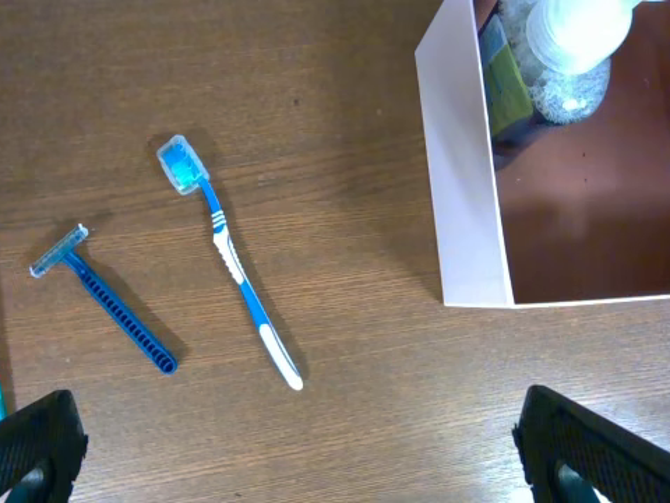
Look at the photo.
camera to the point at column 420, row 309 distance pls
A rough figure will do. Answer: Around 322 mm.
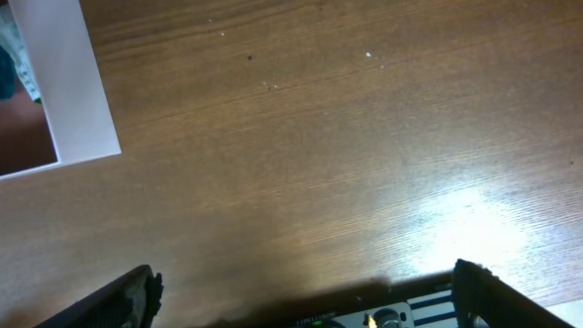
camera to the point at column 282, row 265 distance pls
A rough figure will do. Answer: Around 361 mm.
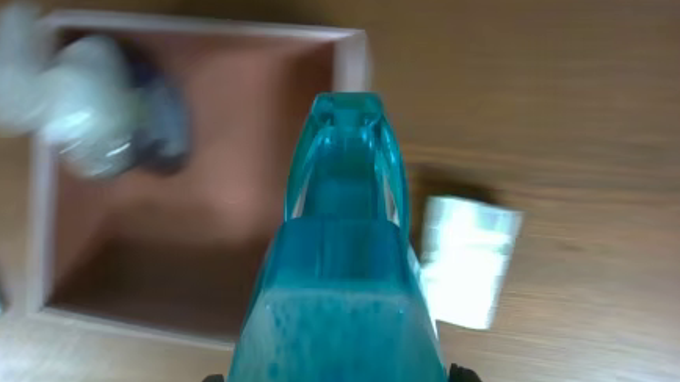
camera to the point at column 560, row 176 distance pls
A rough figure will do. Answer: Around 365 mm.
